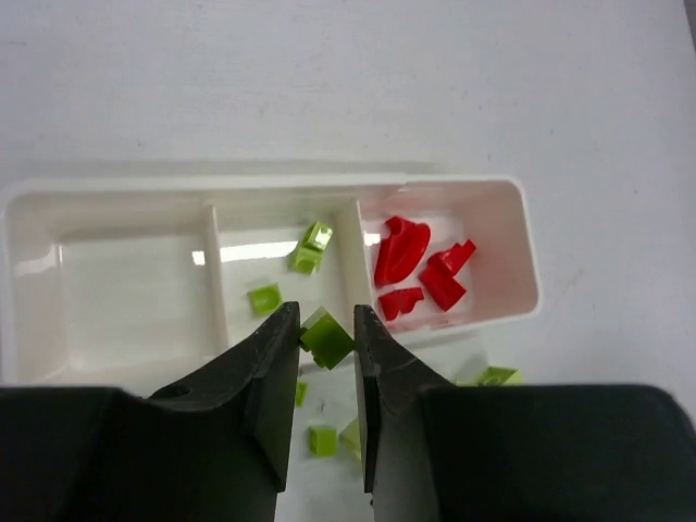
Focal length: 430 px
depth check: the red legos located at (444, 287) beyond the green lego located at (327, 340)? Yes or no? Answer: Yes.
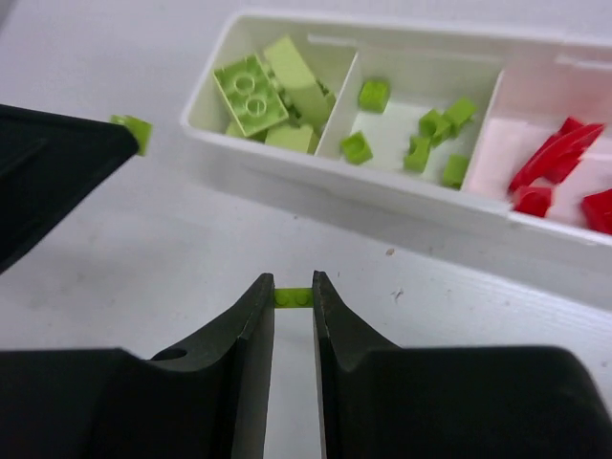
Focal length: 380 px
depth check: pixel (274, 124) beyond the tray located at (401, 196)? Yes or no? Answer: Yes.
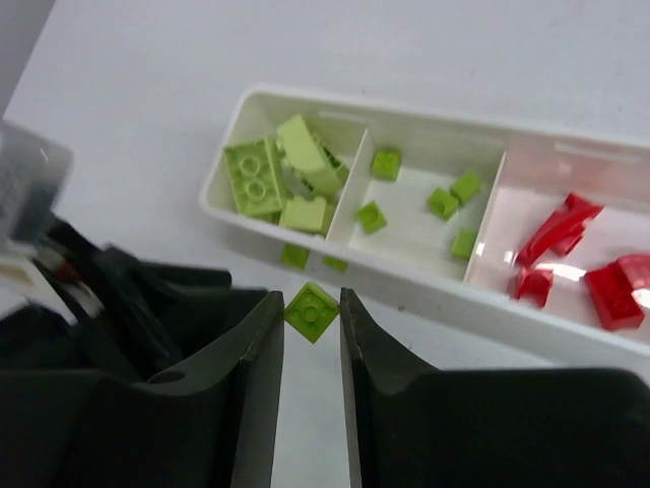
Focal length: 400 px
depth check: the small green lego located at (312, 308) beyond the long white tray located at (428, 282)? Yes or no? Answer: No.
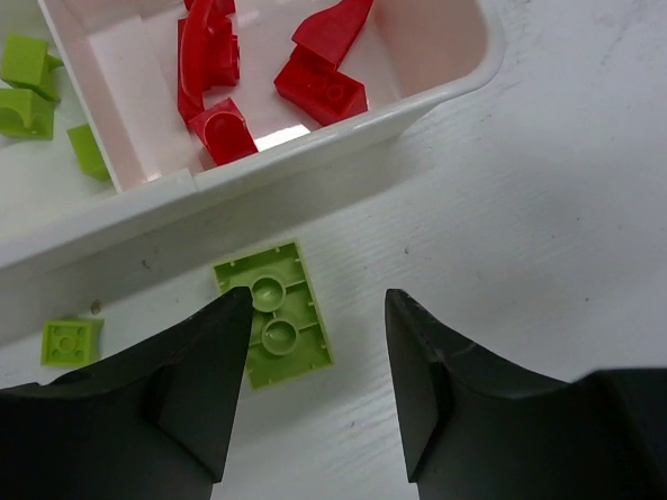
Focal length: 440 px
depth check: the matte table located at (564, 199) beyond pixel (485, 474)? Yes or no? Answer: Yes.
